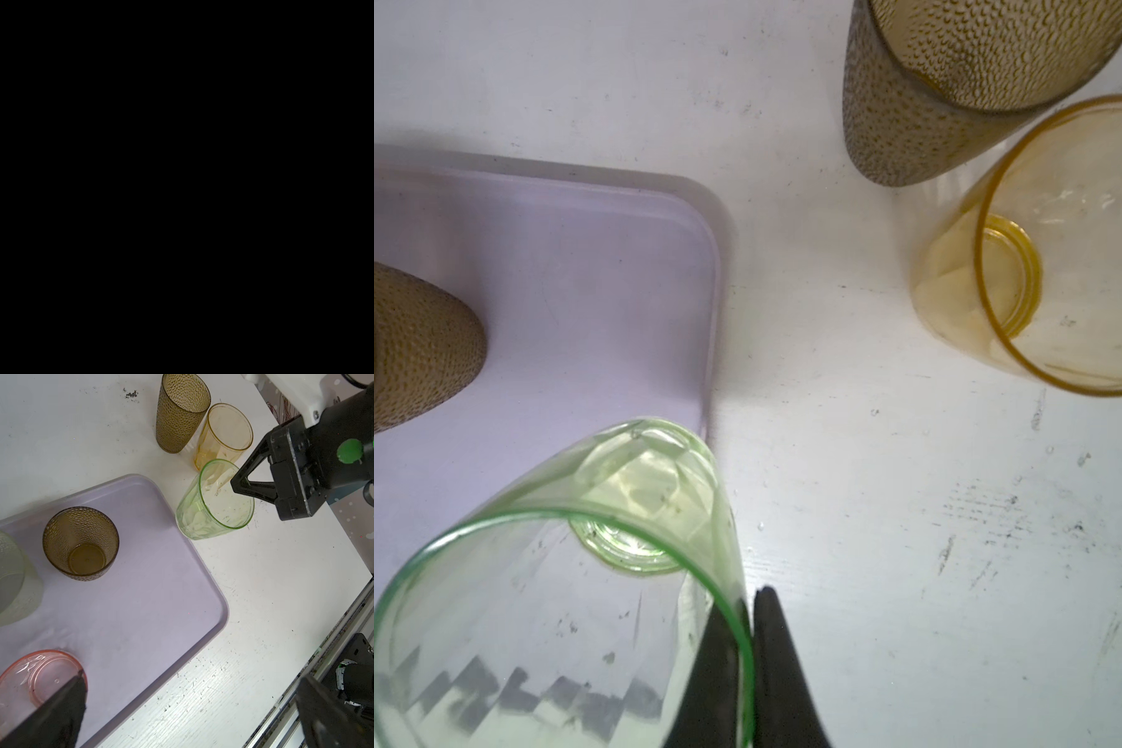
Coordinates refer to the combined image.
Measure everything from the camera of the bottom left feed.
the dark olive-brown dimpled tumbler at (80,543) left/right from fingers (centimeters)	15 left
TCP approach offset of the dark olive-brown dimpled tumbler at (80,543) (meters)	0.22
